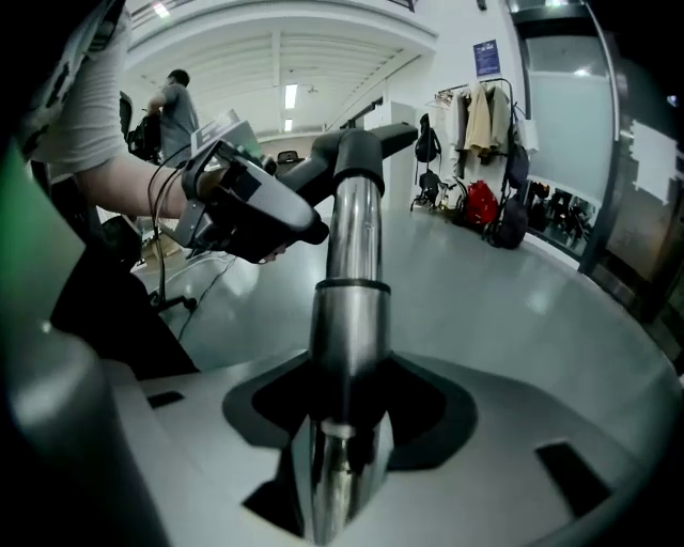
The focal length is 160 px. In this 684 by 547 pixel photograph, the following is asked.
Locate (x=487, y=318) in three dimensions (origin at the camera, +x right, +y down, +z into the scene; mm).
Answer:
(623, 214, 565)

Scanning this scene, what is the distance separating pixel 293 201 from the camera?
12.9 cm

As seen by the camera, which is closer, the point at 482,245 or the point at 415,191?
the point at 482,245

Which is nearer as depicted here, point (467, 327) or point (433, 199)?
point (467, 327)

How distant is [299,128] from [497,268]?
286.53 inches

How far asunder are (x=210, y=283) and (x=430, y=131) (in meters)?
2.737

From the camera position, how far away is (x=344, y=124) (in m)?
4.477

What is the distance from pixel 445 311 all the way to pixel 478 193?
49.67 inches

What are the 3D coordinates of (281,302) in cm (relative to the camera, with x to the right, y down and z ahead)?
(-31.0, 15.0, 71.4)

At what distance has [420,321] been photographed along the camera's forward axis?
0.599 m

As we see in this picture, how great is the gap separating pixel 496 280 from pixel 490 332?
0.444 metres

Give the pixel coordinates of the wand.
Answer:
(351, 256)

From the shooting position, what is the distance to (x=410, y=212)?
6.571 ft

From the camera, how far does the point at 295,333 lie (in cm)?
57.5

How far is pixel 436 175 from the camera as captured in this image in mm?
1720

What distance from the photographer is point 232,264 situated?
105.6 cm

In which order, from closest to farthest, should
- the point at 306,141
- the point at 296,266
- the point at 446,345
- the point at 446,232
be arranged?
1. the point at 446,345
2. the point at 296,266
3. the point at 446,232
4. the point at 306,141

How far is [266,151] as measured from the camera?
16.306 feet
